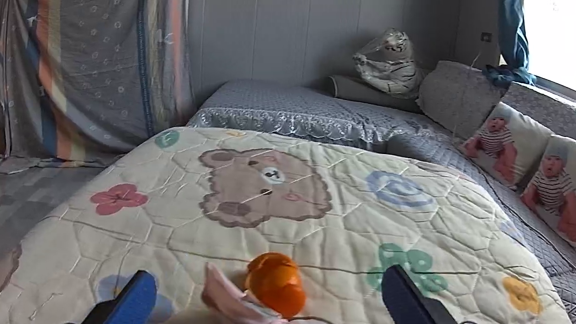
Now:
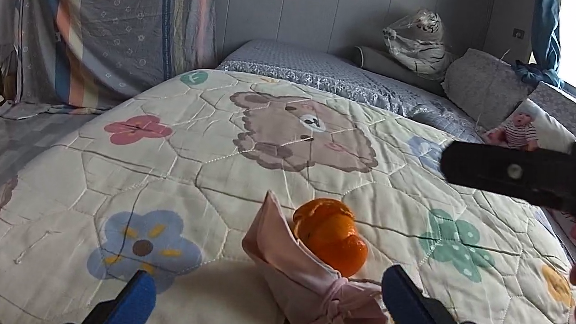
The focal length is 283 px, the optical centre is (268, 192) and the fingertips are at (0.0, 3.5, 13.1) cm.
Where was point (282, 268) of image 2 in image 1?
[230, 315]
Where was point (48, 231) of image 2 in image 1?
[53, 293]
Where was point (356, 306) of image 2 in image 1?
out of view
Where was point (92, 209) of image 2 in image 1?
[87, 273]
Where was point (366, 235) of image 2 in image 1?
[313, 278]
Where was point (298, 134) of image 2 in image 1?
[258, 189]
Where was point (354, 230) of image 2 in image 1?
[297, 277]
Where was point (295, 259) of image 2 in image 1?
[237, 309]
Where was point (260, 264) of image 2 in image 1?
[216, 312]
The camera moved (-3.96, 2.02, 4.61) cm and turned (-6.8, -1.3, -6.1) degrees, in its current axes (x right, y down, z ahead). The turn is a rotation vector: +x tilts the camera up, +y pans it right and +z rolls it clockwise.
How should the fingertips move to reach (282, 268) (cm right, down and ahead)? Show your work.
Match in image 1: (230, 315)
Lens distortion: too large to triangulate
Depth by eye ≈ 15.5 cm
Right of the camera = (x − centre x) × depth ÷ focal length = (282 − 268) × 15.5 ÷ 283 = 0.8 cm
Down from the camera = (y − centre y) × depth ÷ focal length = (268 − 192) × 15.5 ÷ 283 = 4.2 cm
From the fingertips = (right, down, depth) − fingertips = (0.8, 4.2, 15.5) − (0.0, 3.5, 13.1) = (0.8, 0.7, 2.4) cm
Would the fingertips close on that exact spot? no
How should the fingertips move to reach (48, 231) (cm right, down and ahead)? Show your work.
Match in image 1: (53, 293)
Lens distortion: too large to triangulate
Depth by eye ≈ 16.7 cm
Right of the camera ≈ -16.9 cm
Down from the camera ≈ 3.0 cm
From the fingertips = (right, down, depth) − fingertips = (-16.9, 3.0, 16.7) − (0.0, 3.5, 13.1) = (-16.9, -0.5, 3.6) cm
Would the fingertips close on that exact spot? no
